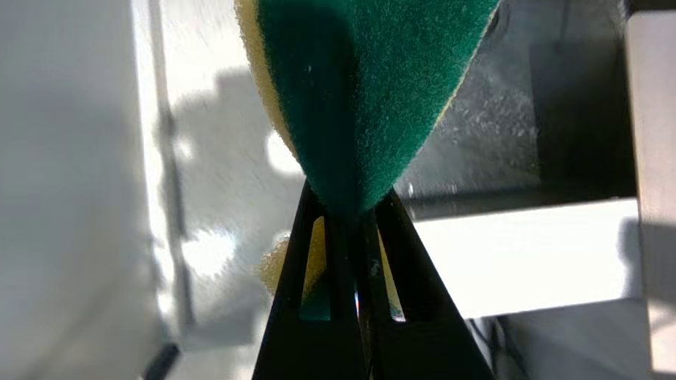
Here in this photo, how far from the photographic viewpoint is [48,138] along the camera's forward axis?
0.245 m

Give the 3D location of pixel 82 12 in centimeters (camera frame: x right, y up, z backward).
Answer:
(-17.2, 12.0, -30.8)

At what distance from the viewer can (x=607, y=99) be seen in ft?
2.397

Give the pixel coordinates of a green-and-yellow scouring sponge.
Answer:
(365, 57)

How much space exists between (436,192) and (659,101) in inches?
11.09

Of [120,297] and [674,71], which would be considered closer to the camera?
[120,297]

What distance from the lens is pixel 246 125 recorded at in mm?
434

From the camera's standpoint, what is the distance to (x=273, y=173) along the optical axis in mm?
440

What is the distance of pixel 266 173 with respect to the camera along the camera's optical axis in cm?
43.8

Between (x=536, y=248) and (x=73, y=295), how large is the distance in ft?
1.343

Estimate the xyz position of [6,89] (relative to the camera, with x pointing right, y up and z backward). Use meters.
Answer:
(-0.154, 0.047, -0.210)

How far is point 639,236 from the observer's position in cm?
49.2

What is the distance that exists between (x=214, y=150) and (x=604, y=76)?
0.607 metres

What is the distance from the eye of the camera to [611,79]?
732 mm

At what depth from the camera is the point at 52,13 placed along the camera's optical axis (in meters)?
0.265

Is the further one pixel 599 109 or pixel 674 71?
pixel 599 109

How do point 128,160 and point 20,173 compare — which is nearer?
point 20,173

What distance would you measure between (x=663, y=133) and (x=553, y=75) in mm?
256
